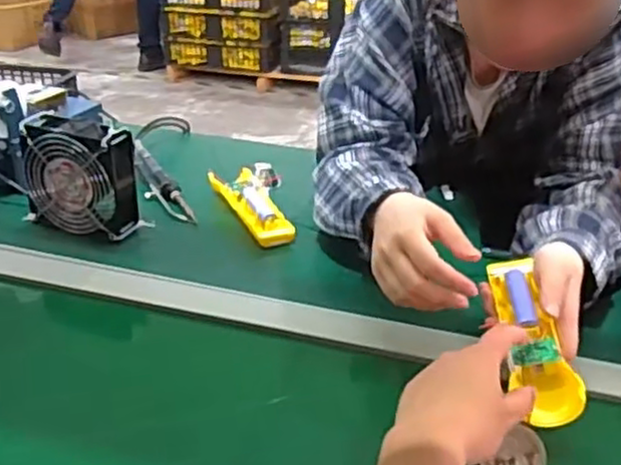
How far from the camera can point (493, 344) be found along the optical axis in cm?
51.5

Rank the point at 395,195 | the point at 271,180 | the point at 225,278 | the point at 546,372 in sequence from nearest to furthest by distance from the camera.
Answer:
the point at 546,372 < the point at 395,195 < the point at 225,278 < the point at 271,180

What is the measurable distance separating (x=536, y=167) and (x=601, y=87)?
13.7 centimetres

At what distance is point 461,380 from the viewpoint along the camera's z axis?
48.8cm

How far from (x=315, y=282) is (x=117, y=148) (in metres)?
0.244

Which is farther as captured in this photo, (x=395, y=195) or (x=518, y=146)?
(x=518, y=146)

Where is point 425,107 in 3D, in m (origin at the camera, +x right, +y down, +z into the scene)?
(0.137, -0.149, 0.846)

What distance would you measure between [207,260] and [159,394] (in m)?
0.170

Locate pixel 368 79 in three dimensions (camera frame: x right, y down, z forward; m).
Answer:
(0.066, -0.175, 0.809)

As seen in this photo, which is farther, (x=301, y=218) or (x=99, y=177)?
(x=301, y=218)

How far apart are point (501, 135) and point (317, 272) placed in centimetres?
31.3

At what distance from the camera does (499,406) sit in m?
0.478

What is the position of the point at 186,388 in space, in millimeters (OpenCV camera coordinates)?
(-140, 175, 820)

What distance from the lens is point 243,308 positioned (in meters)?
0.687

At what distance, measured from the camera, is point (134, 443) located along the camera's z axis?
0.789m

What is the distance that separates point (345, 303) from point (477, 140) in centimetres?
33.7

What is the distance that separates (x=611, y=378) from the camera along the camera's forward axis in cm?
60.7

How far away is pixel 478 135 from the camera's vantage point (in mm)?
908

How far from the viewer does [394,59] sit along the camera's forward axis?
0.799 m

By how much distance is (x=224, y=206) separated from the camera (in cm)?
83.5

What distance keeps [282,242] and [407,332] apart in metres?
0.189

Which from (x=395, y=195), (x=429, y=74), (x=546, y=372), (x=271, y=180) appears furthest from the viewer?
(x=271, y=180)

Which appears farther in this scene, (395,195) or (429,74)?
(429,74)
